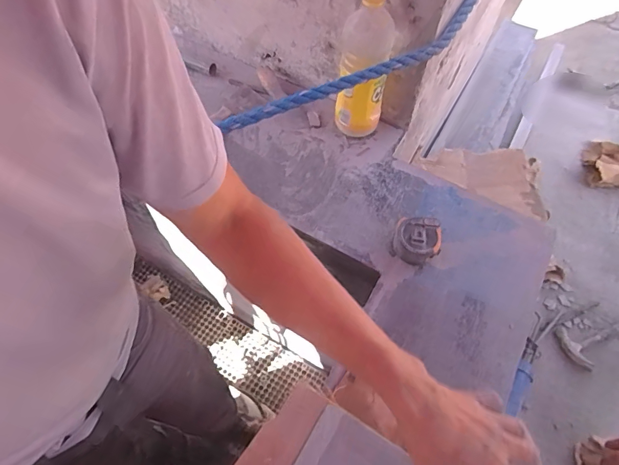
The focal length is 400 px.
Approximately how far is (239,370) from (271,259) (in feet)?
4.764

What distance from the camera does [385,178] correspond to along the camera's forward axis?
2.375 ft

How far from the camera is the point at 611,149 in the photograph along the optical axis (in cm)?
130.8

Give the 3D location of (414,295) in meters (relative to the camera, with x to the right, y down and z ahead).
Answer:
(0.159, 0.095, 0.611)

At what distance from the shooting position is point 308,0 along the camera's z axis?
69.8 cm

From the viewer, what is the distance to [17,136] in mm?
176

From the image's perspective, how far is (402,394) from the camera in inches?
13.85

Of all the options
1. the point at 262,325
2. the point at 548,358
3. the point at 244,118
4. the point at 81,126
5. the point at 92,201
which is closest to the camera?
the point at 81,126

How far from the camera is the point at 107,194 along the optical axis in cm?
23.8

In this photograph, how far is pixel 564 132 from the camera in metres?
1.415

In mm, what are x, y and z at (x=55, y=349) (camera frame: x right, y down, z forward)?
(-187, 86, 296)

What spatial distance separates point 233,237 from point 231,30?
0.661 m

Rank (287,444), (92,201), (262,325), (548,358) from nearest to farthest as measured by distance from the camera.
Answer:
(92,201), (287,444), (548,358), (262,325)

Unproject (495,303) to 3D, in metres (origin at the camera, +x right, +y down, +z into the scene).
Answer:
(0.281, 0.107, 0.606)

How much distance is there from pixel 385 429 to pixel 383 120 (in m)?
0.561

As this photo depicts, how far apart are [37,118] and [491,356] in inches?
22.37

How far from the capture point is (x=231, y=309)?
177.1 cm

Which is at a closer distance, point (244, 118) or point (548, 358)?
point (244, 118)

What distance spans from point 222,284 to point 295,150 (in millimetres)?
1017

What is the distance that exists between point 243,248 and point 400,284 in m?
0.341

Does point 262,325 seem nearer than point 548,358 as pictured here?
No

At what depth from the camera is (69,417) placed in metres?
0.379

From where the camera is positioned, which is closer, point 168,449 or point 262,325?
point 168,449
